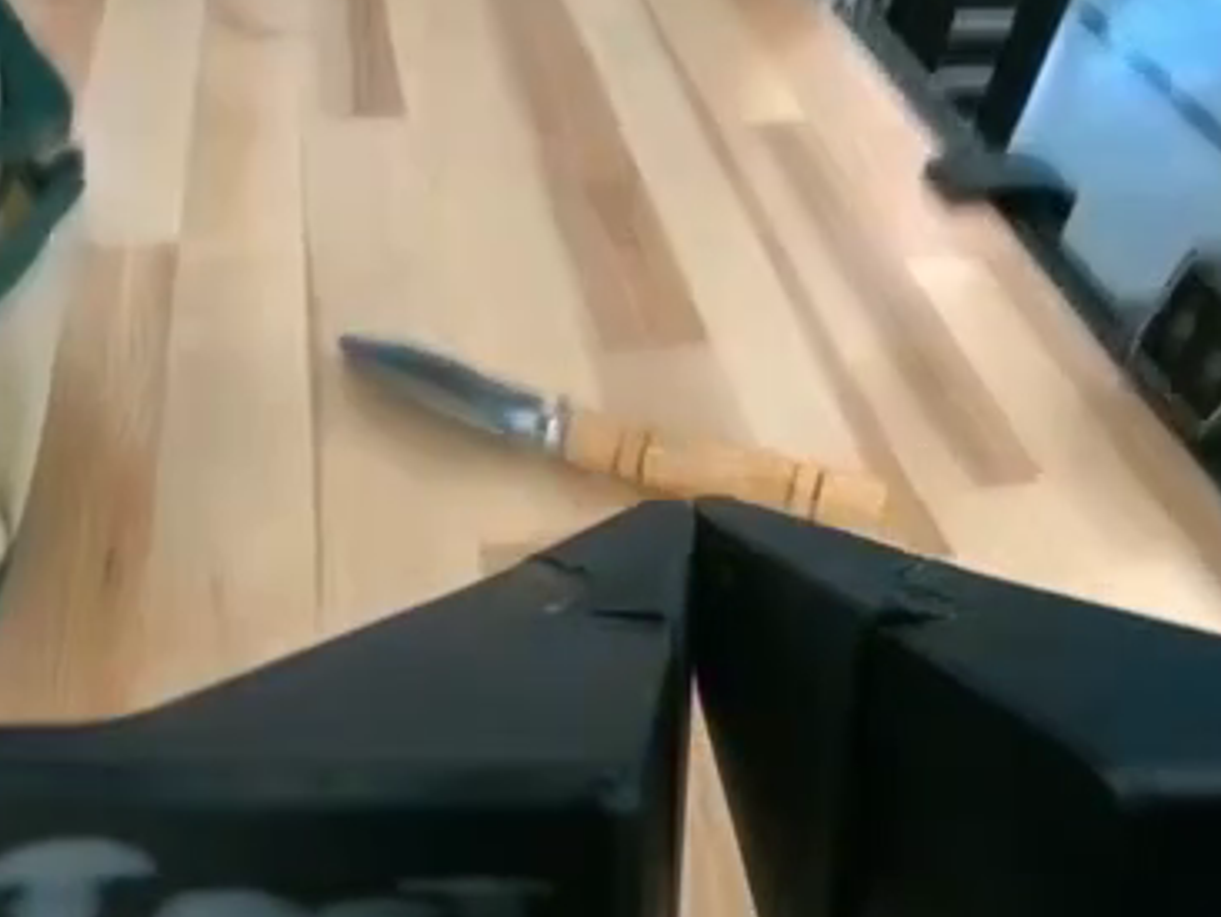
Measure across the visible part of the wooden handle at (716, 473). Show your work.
Actual size: about 9.2 cm
Edges: (565, 438), (886, 513)
Size in the image = sqrt((886 - 565)^2 + (513 - 438)^2) = 330 px
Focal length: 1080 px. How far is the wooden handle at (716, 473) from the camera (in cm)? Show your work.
Depth = focal length * actual size / size in the image = 1080 * 9.2 / 330 = 30.1 cm
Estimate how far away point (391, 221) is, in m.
0.40
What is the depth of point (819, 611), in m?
0.07
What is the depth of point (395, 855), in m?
0.04
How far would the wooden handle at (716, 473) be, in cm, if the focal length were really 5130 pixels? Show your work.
Depth = focal length * actual size / size in the image = 5130 * 9.2 / 330 = 143.0 cm
